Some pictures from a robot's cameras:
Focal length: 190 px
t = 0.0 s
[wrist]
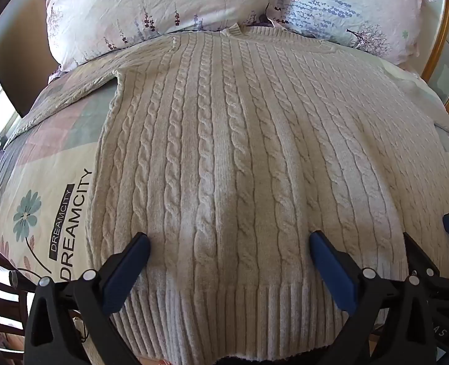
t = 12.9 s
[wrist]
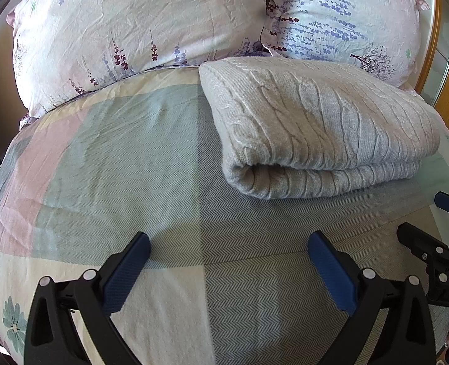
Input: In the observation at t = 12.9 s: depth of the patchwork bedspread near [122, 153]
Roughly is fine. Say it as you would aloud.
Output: fifteen centimetres
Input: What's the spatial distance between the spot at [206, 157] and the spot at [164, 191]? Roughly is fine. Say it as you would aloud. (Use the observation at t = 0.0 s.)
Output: four centimetres
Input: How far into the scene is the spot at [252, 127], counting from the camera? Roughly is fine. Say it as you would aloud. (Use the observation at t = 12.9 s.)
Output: nine centimetres
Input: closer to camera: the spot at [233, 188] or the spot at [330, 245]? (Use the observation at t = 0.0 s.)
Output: the spot at [330, 245]
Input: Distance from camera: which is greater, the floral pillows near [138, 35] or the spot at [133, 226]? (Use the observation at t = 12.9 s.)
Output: the floral pillows near [138, 35]
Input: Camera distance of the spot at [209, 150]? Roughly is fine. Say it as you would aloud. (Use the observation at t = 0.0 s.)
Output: thirteen centimetres
